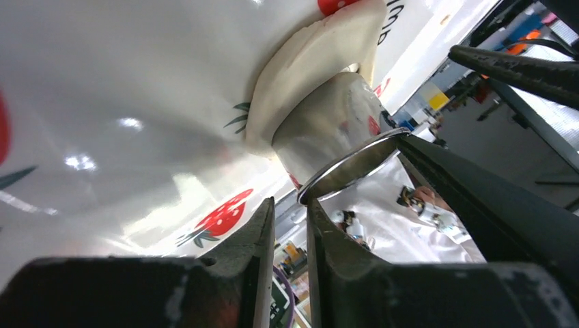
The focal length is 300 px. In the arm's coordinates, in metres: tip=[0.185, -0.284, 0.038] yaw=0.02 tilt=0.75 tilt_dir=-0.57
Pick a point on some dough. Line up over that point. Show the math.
Dough: at (321, 55)
Where the gripper would land: (256, 157)
Error right in the picture ≈ 0.031 m
Error up in the picture ≈ 0.065 m
Picture right, in the arm's axes = (cos(yaw), sin(yaw)) = (cos(0.02), sin(0.02)) = (1.000, 0.020)
Picture up, in the arm's axes = (-sin(yaw), cos(yaw)) = (-0.020, 1.000)
Move = error right × picture right + error up × picture up = 0.031 × (1.000, 0.020) + 0.065 × (-0.020, 1.000) = (0.030, 0.066) m
Target = tip + move = (0.185, -0.284) + (0.030, 0.066) = (0.215, -0.218) m
Length of the move = √(0.030² + 0.066²) = 0.072 m
Lined up already (within 0.02 m)? 0.072 ≥ 0.02, so no
